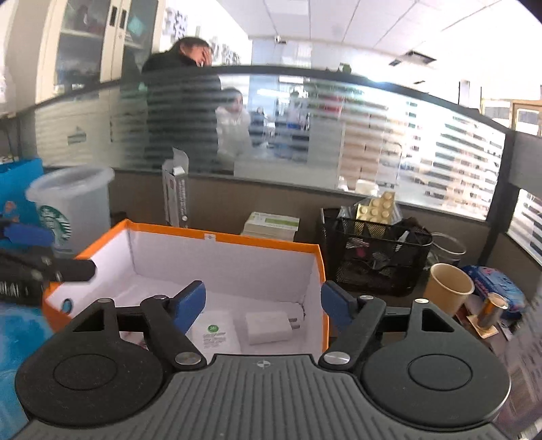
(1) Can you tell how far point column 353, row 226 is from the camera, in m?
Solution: approximately 0.418 metres
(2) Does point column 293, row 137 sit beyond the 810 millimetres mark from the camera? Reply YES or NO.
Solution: NO
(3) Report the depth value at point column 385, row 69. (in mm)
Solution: approximately 3793 millimetres
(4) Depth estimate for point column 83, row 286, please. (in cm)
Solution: approximately 25.8 centimetres
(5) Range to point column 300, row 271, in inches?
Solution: approximately 13.0 inches
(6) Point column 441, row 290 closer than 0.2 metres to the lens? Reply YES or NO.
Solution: NO
